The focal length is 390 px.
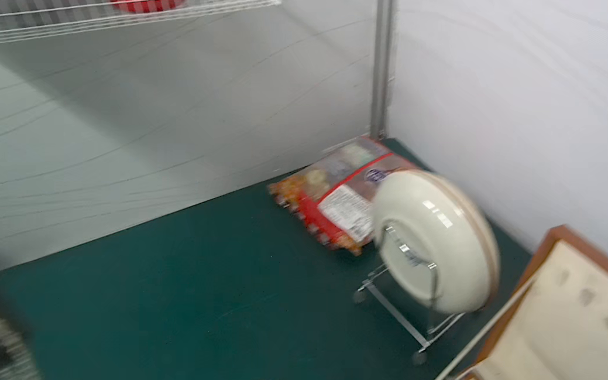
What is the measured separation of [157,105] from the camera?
0.65 m

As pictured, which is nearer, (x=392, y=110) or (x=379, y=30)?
(x=379, y=30)

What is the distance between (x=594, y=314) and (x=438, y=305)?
160 millimetres

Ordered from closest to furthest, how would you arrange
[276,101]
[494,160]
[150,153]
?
[494,160] < [150,153] < [276,101]

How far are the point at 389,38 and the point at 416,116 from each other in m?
0.15

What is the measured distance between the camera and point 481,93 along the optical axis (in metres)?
0.60

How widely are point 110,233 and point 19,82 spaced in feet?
0.85

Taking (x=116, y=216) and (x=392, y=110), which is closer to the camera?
(x=116, y=216)

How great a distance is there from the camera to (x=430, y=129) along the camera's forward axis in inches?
28.93

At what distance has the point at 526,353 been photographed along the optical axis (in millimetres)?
385

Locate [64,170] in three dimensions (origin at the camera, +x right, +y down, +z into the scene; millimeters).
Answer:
(-347, -27, 636)

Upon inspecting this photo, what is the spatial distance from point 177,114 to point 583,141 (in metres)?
0.60

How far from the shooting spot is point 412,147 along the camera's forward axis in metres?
0.80

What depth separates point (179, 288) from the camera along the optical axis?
1.954 ft

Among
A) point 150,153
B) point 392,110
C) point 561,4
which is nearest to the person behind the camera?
point 561,4

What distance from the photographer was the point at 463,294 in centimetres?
41.4

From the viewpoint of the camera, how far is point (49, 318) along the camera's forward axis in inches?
22.41

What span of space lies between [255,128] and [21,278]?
40.7 centimetres

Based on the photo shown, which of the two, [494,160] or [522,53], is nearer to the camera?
[522,53]

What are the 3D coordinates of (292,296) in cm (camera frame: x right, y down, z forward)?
(-1.1, 14.2, 57.5)

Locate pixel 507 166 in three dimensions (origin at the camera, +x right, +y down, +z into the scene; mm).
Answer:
(329, -36, 596)

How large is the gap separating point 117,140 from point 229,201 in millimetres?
199

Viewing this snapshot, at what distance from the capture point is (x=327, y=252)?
639 mm
